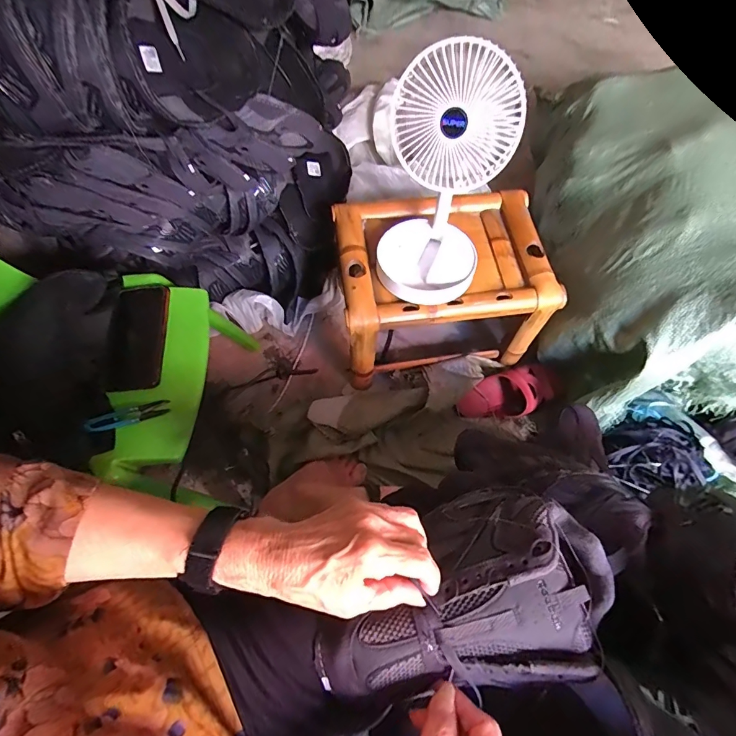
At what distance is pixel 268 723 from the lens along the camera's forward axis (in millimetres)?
290

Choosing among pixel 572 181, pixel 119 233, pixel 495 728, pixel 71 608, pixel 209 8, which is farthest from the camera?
pixel 572 181

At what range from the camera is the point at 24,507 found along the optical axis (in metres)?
0.264

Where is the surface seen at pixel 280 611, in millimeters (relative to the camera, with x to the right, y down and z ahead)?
(-67, 187, 311)

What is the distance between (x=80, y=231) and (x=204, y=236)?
0.209 m

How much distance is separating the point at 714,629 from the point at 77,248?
103.7 centimetres

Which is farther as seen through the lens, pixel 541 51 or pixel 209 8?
pixel 541 51

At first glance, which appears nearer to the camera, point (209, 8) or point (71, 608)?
point (71, 608)

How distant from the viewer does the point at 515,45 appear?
147.4cm

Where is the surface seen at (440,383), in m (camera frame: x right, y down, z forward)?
(0.137, 0.030, 0.764)

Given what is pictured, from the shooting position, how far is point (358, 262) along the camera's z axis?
2.248 ft

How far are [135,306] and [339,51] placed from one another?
4.315ft

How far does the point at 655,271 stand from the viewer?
627 millimetres

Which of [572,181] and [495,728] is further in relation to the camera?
[572,181]

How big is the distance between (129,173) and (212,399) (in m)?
0.424

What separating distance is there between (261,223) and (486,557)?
739 mm

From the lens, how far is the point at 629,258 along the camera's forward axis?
2.161 feet

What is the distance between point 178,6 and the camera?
1.758ft

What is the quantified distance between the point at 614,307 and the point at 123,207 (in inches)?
31.51

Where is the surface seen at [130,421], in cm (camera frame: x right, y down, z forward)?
(-31.1, 7.0, 53.1)

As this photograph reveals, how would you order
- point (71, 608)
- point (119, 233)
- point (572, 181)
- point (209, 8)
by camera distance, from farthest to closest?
point (572, 181)
point (119, 233)
point (209, 8)
point (71, 608)

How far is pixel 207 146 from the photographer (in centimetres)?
65.7

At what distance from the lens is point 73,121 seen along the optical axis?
1.606 ft
